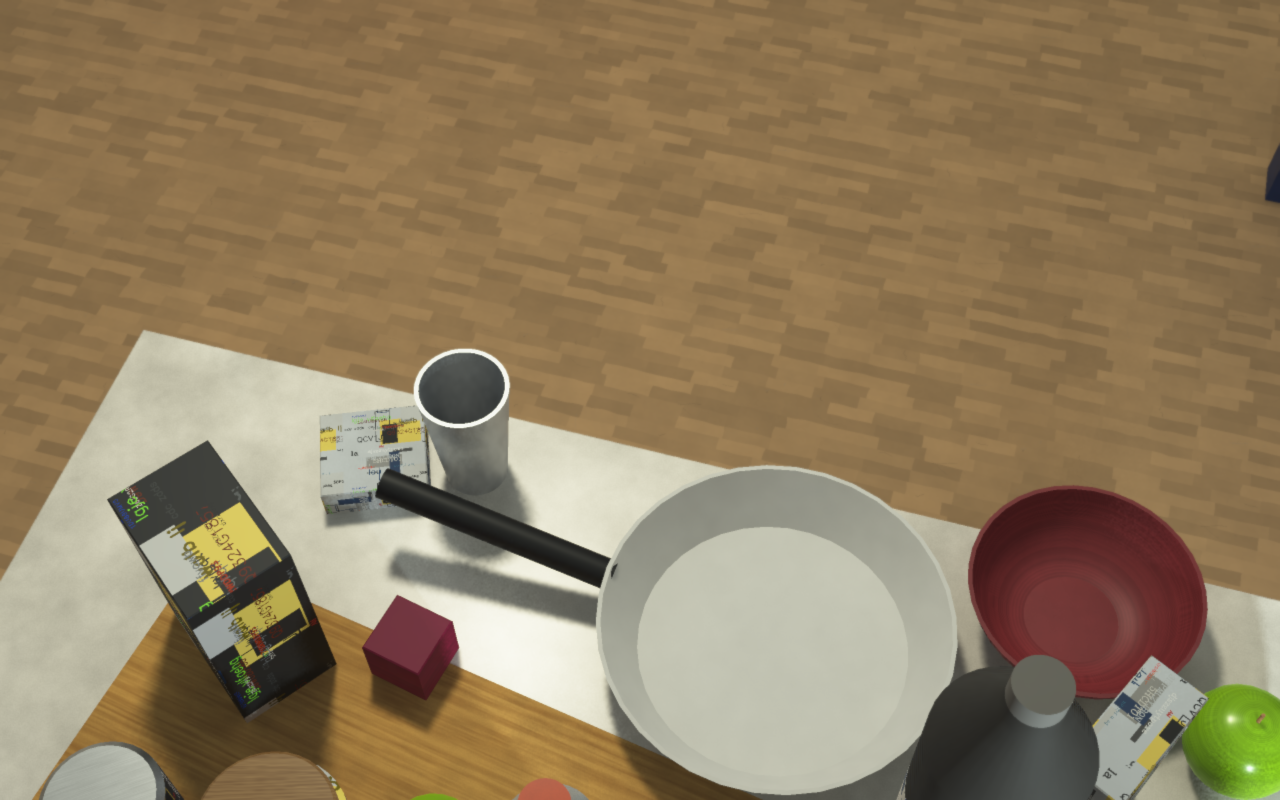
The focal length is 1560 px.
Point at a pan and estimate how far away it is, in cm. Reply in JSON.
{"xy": [754, 621], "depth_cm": 108.2}
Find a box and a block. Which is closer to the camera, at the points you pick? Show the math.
Box: pixel (226, 578), depth: about 92.9 cm
Block: pixel (411, 647), depth: about 103.0 cm
Depths: 92.9 < 103.0
Closer to the camera: box
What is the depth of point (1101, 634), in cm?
107.4
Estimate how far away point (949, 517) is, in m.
2.115
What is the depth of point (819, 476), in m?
1.099
